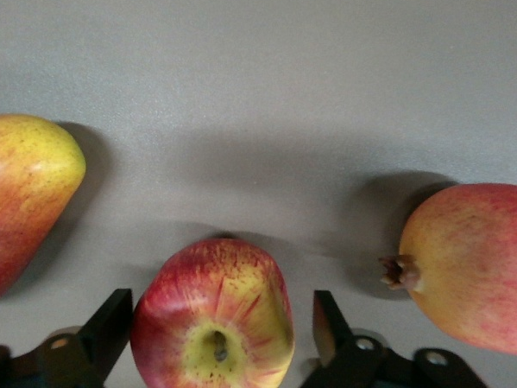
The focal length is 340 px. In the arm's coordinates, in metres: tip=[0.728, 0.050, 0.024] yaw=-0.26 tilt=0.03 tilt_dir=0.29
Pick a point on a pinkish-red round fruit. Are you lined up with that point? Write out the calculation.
Pinkish-red round fruit: pixel (469, 267)
Spot straight below the gripper: (222, 310)
Gap right in the image ≈ 0.099 m
Gap up in the image ≈ 0.030 m
Image right, in the arm's axes = (cos(yaw), sin(yaw)) = (cos(-0.26), sin(-0.26)) = (0.966, -0.257)
Image up, in the arm's axes = (-sin(yaw), cos(yaw)) = (0.257, 0.966)
Move = gap right * image right + gap up * image up = 0.099 * (0.966, -0.257) + 0.030 * (0.257, 0.966) = (0.103, 0.004) m
New position = tip + move = (0.728, 0.050) + (0.103, 0.004) = (0.831, 0.054) m
Length of the move = sqrt(0.103^2 + 0.004^2) = 0.103 m
Lined up (within 0.02 m)? 0.103 >= 0.02, so no
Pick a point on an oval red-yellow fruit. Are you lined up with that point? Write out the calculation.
Oval red-yellow fruit: pixel (8, 206)
Spot straight below the gripper: (222, 310)
Gap right in the image ≈ -0.086 m
Gap up in the image ≈ 0.057 m
Image right, in the arm's axes = (cos(yaw), sin(yaw)) = (cos(-0.26), sin(-0.26)) = (0.966, -0.257)
Image up, in the arm's axes = (-sin(yaw), cos(yaw)) = (0.257, 0.966)
Move = gap right * image right + gap up * image up = -0.086 * (0.966, -0.257) + 0.057 * (0.257, 0.966) = (-0.068, 0.077) m
New position = tip + move = (0.728, 0.050) + (-0.068, 0.077) = (0.660, 0.127) m
Length of the move = sqrt((-0.068)^2 + 0.077^2) = 0.103 m
Lined up (within 0.02 m)? 0.103 >= 0.02, so no
